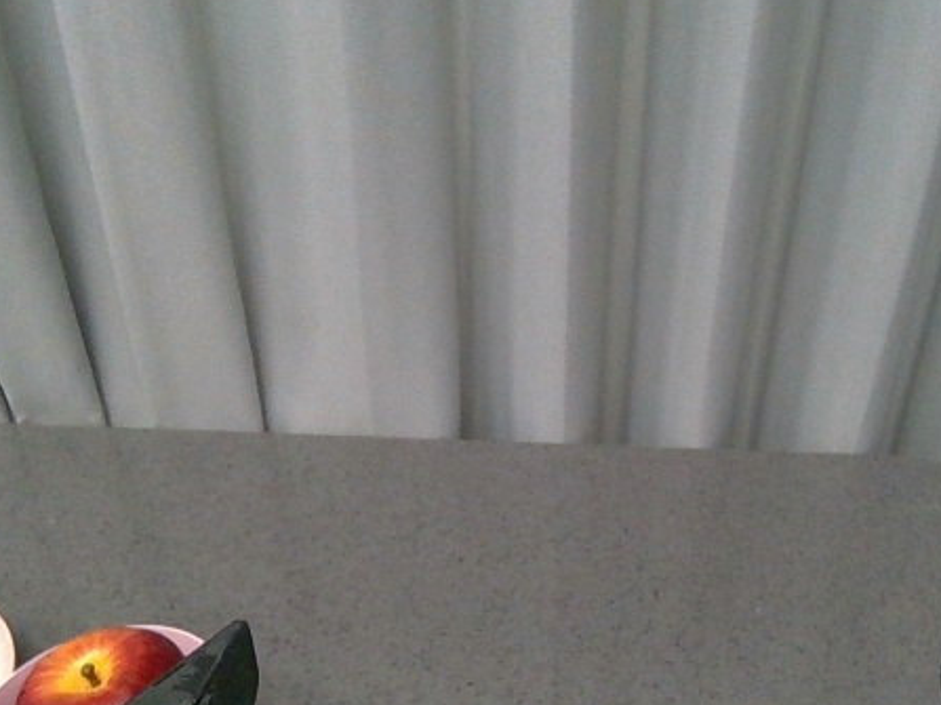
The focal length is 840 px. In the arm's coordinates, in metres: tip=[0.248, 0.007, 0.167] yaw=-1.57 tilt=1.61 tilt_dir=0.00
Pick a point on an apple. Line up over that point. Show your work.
Apple: at (83, 693)
Spot straight below the gripper: below the picture
Gap right in the picture: about -0.209 m
Gap up in the picture: about 0.206 m
Picture right, in the arm's axes = (cos(yaw), sin(yaw)) = (cos(-1.57), sin(-1.57)) = (0.001, -1.000)
Picture up, in the arm's axes = (-sin(yaw), cos(yaw)) = (1.000, 0.001)
Move = gap right * picture right + gap up * picture up = -0.209 * (0.001, -1.000) + 0.206 * (1.000, 0.001) = (0.206, 0.209) m
New position = tip + move = (0.248, 0.007) + (0.206, 0.209) = (0.454, 0.216) m
Length of the move = sqrt(0.206^2 + 0.209^2) = 0.293 m
Already lined up (within 0.02 m)? 0.293 >= 0.02, so no
